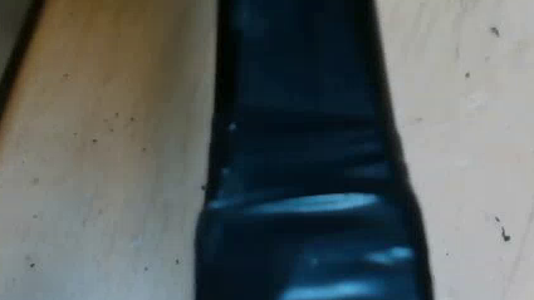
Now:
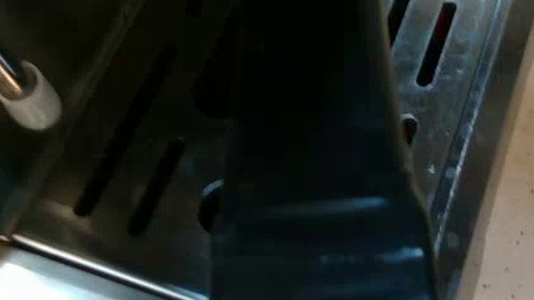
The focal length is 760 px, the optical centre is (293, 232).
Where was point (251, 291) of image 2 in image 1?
moved
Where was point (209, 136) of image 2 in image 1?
out of view
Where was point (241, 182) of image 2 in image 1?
moved
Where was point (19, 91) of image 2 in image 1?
out of view
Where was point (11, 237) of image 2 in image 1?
out of view
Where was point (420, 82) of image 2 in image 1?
out of view
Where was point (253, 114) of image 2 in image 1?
moved
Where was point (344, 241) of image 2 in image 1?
moved
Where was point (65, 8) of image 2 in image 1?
out of view
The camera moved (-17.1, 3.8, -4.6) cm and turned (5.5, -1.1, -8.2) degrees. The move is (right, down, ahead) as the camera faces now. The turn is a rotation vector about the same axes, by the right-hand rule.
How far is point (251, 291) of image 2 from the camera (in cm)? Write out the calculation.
Same point in image 1: it moved, so can't triangulate
Depth ~ 8.3 cm
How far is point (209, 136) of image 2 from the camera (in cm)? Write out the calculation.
Same point in image 1: out of view, so can't triangulate
Depth ~ 22.7 cm
